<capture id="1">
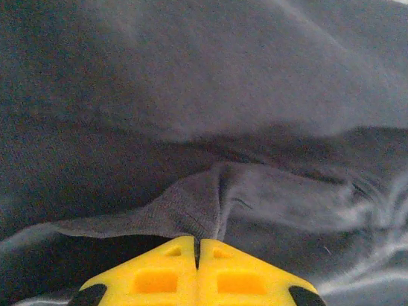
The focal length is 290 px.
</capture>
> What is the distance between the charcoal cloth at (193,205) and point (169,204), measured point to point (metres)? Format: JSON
{"value_m": 0.009}
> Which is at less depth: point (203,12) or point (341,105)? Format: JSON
{"value": "point (203,12)"}
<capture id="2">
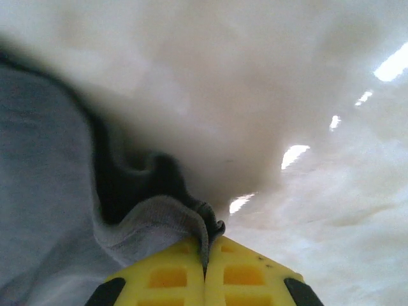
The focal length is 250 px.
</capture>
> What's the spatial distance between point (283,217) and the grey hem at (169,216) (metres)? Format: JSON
{"value_m": 0.045}
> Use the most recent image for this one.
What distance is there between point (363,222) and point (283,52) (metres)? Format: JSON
{"value_m": 0.069}
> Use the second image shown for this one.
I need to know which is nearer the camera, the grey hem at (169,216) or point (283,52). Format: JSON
{"value": "point (283,52)"}
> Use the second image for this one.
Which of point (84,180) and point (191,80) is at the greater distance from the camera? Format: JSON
{"value": "point (84,180)"}
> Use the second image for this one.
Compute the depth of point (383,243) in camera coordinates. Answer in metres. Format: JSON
{"value_m": 0.096}
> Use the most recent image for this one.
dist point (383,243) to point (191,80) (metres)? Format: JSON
{"value_m": 0.095}
